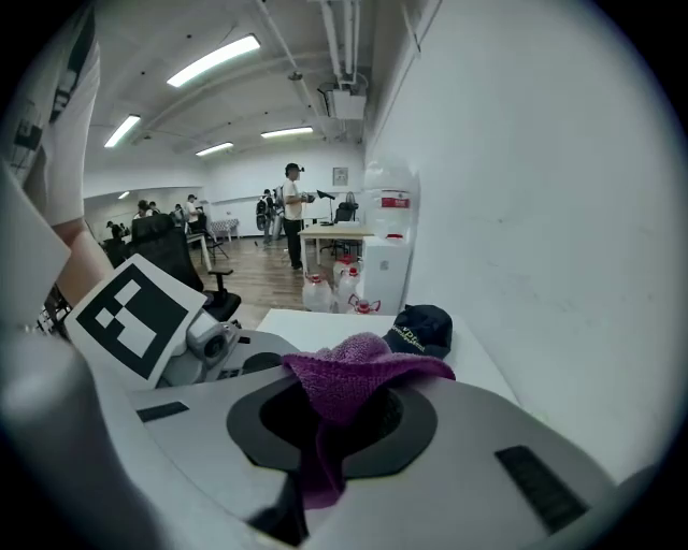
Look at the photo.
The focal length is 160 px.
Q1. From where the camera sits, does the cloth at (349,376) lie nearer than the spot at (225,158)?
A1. yes

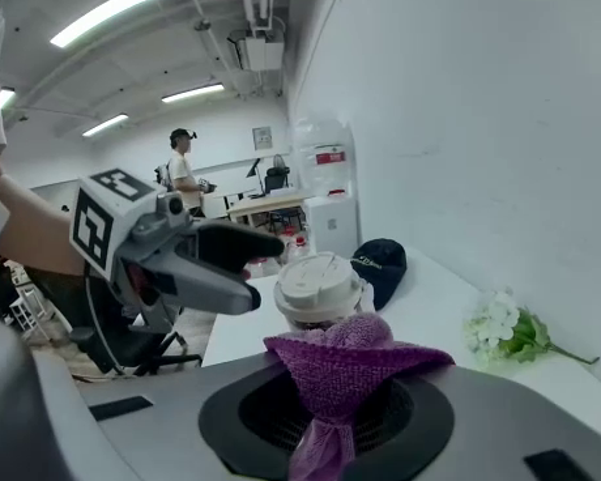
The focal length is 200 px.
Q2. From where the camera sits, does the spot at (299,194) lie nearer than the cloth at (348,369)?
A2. no

